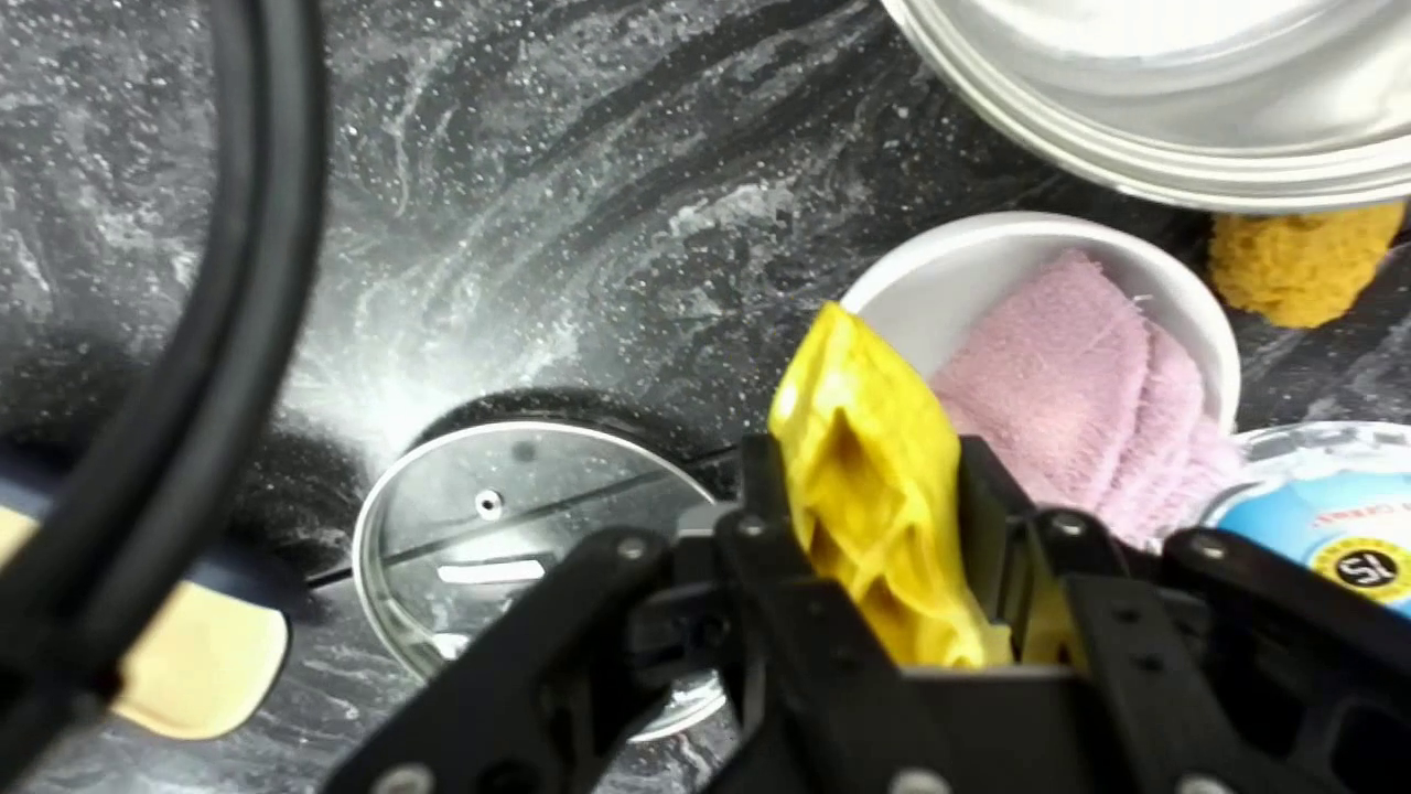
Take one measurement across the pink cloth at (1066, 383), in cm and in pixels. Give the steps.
True size ≈ 8.3 cm
Opposite edges: (990, 310), (1199, 513)
Size in pixels = √((1199 - 990)² + (513 - 310)²) = 291 px
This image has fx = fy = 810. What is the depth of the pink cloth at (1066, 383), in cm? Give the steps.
Depth = focal length · true size / size in pixels = 810 · 8.3 / 291 = 23.1 cm
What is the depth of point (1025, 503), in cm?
13.6
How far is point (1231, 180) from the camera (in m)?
0.14
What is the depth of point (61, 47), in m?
0.25
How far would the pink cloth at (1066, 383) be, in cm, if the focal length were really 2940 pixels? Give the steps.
Depth = focal length · true size / size in pixels = 2940 · 8.3 / 291 = 83.9 cm
